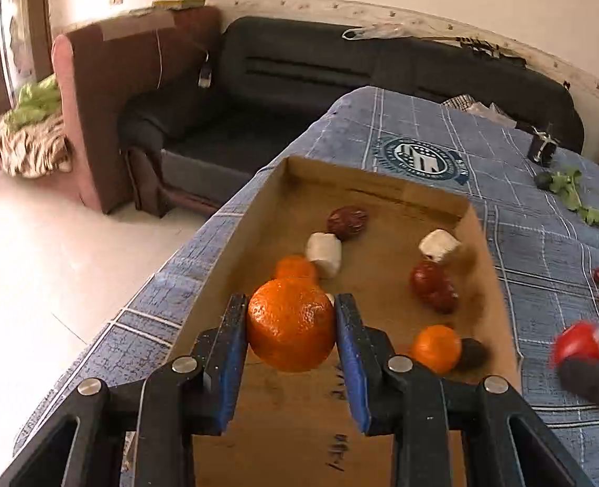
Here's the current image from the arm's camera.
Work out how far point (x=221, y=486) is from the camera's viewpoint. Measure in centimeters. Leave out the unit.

13.6

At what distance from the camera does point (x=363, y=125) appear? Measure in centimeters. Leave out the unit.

51.4

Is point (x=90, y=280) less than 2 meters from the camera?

yes

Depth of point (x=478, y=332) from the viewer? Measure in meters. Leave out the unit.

0.223

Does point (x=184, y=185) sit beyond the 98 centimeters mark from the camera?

yes

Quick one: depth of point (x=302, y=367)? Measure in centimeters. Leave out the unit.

10.7

